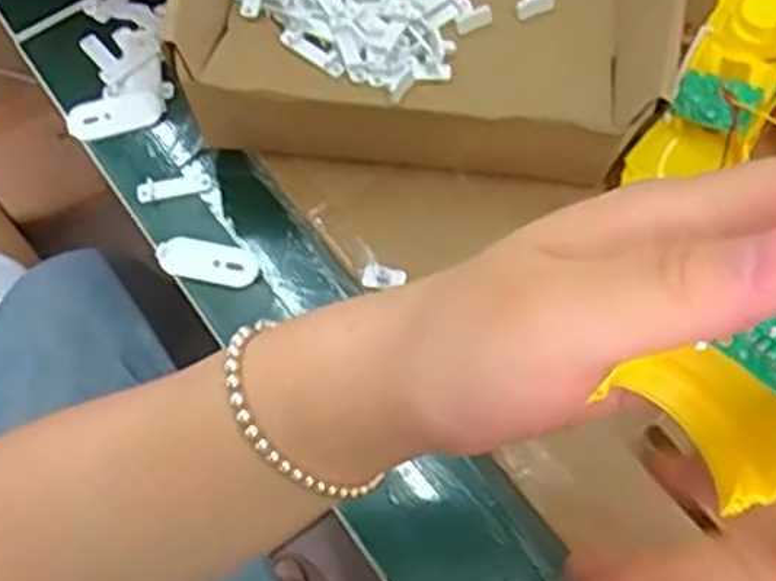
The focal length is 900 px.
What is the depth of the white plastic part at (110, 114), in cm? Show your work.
Opposite edges: (66, 127), (165, 102)
Physical size ≈ 5.3 cm
Size in the image = √((165 − 66)² + (127 − 102)²) = 102 px
Depth = focal length × physical size / size in the image = 900 × 5.3 / 102 = 46.8 cm
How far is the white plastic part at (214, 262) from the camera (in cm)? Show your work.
Opposite edges: (154, 252), (260, 273)
Physical size ≈ 5.3 cm
Size in the image = √((260 − 154)² + (273 − 252)²) = 108 px
Depth = focal length × physical size / size in the image = 900 × 5.3 / 108 = 44.2 cm
